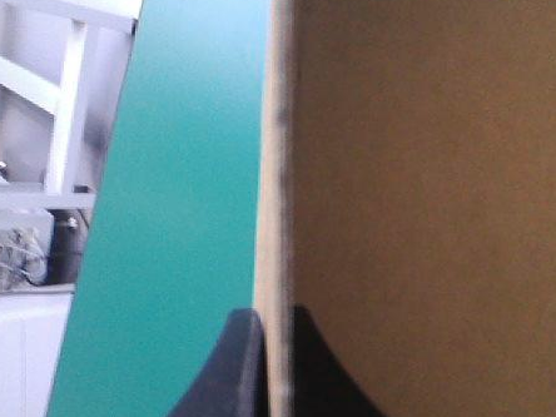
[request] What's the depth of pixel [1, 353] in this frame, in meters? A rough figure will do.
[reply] The camera is separated from pixel [1, 353] by 1.62m.
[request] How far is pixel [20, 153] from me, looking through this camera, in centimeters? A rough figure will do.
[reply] The distance between the lens and pixel [20, 153] is 242cm.
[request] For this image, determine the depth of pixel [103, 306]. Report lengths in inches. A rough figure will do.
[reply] Along the camera's viewing axis, pixel [103, 306] is 22in out.
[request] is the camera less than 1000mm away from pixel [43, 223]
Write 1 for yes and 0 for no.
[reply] 0
